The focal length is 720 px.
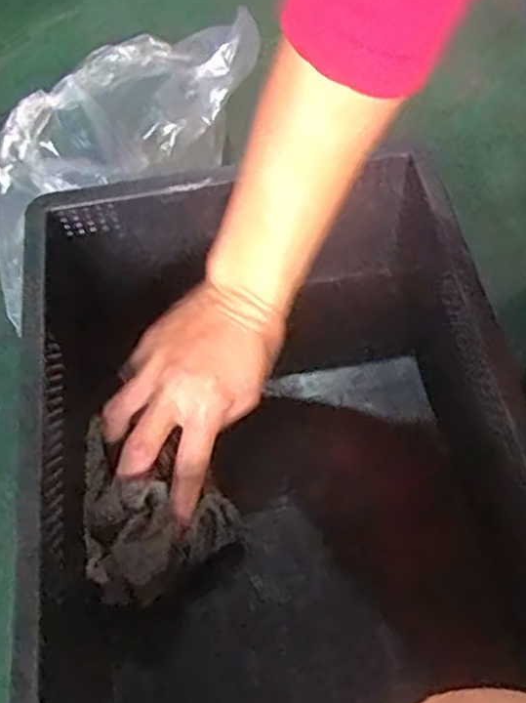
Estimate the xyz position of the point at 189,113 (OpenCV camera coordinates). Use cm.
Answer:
(-4.9, -16.1, 48.1)

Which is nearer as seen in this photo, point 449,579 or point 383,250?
point 449,579

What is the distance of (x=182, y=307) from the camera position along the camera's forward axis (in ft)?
1.38

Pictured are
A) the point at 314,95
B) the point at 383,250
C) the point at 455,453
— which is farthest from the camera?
the point at 383,250

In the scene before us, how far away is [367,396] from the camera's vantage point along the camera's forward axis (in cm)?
47.6

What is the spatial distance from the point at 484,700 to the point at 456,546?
164 millimetres

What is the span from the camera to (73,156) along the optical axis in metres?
0.56

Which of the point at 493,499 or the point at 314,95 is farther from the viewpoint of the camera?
the point at 493,499

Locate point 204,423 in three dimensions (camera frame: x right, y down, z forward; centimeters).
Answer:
(-3.2, 4.0, 39.9)

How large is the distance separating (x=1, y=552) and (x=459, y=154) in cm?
48.2

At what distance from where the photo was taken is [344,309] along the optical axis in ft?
1.71

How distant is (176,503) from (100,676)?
9.8cm

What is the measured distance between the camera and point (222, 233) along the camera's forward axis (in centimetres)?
40.1

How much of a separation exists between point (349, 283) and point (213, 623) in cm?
24.8

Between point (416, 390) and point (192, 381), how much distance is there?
6.22 inches

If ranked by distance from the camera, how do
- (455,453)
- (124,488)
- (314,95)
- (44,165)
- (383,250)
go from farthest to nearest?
(44,165)
(383,250)
(455,453)
(124,488)
(314,95)

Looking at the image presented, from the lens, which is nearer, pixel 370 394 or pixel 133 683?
pixel 133 683

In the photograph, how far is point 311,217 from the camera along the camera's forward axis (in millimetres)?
383

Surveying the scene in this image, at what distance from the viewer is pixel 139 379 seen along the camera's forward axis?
0.41 metres

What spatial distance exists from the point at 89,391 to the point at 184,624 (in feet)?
0.73

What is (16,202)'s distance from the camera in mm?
556

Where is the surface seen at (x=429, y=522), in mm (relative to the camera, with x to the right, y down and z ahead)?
(100, 102, 428)

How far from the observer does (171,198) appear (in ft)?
1.42
